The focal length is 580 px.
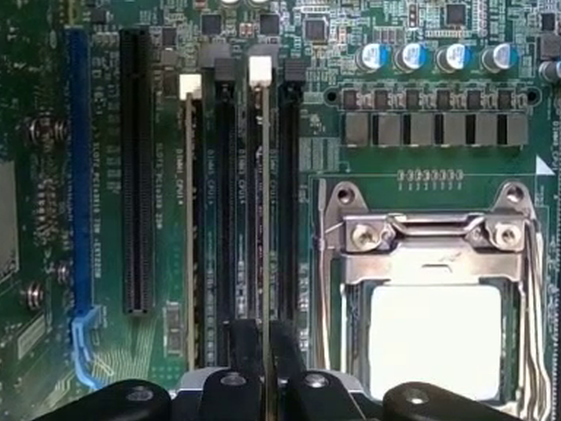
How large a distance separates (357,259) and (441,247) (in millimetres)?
28

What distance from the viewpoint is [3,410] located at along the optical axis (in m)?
0.12

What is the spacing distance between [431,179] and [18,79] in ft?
0.43

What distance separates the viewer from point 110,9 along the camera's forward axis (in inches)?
6.94

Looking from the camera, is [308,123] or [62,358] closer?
[62,358]

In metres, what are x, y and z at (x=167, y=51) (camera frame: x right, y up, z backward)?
(-0.036, 0.051, -0.180)

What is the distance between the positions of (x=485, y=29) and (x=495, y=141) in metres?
0.04

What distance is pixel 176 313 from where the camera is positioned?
0.631 feet

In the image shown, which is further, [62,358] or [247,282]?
[247,282]

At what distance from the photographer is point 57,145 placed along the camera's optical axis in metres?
0.16

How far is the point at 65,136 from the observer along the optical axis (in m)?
0.16

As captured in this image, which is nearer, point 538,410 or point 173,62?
point 173,62

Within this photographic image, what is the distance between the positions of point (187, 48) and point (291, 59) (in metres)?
0.04

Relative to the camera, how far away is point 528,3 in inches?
7.53

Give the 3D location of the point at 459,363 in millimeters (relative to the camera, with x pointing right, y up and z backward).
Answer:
(57, -49, -198)

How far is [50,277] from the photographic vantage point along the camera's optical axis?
154 mm

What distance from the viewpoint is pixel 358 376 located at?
195mm

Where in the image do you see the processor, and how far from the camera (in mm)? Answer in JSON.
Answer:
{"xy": [437, 344], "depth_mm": 196}
